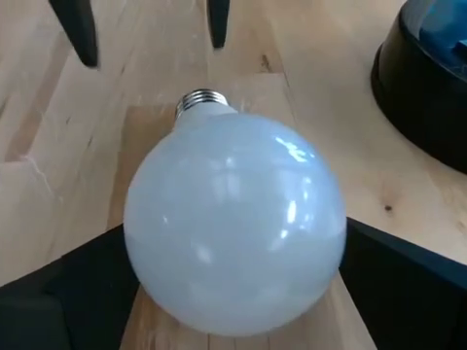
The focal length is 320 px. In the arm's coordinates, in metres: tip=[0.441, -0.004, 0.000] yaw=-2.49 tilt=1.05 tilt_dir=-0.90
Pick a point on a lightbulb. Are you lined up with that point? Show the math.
Lightbulb: pixel (233, 219)
Spot straight below the gripper: (241, 229)
Offset right in the image ≈ -0.004 m
Offset up in the image ≈ -0.018 m, ignoring height (the point only appears above the landing spot because of the viewpoint)
Image right, in the arm's axes = (cos(yaw), sin(yaw)) = (cos(-2.49), sin(-2.49)) = (-0.795, -0.606)
Image up, in the arm's axes = (-sin(yaw), cos(yaw)) = (0.606, -0.795)
Move = offset right × image right + offset up × image up = -0.004 × (-0.795, -0.606) + (-0.018) × (0.606, -0.795) = (-0.008, 0.017) m
New position = tip + move = (0.441, -0.004) + (-0.008, 0.017) = (0.433, 0.013) m
Distance to move = √((-0.008)² + 0.017²) = 0.019 m
Lined up (within 0.02 m)? 0.019 < 0.02, so yes
